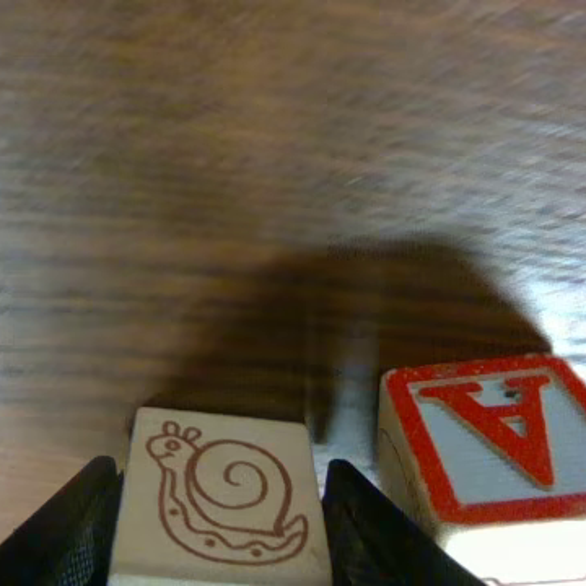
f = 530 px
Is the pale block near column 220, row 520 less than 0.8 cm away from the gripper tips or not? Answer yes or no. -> No
